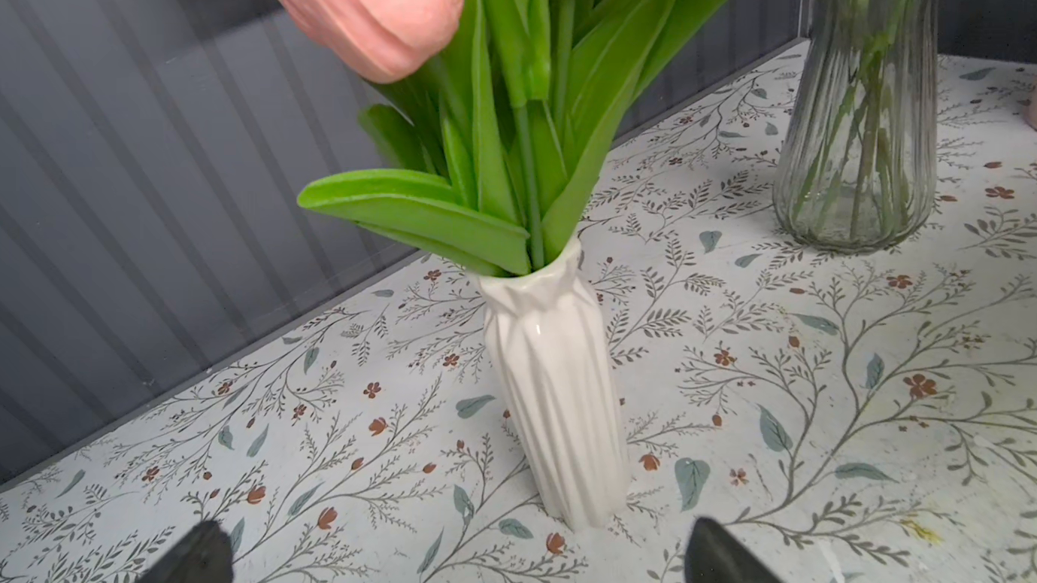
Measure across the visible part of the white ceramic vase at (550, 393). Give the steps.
Real span ≈ 5.1 cm
Opposite edges: (509, 407), (611, 375)
Span in the image = √((611 - 509)² + (407 - 375)²) = 107 px
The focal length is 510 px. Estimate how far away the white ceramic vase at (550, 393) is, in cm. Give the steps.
Depth = focal length · real span / span in the image = 510 · 5.1 / 107 = 24.3 cm
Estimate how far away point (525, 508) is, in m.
0.324
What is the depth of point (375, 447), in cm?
39.7
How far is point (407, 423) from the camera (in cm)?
40.6
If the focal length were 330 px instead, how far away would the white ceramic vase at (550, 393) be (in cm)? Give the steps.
Depth = focal length · real span / span in the image = 330 · 5.1 / 107 = 15.7 cm
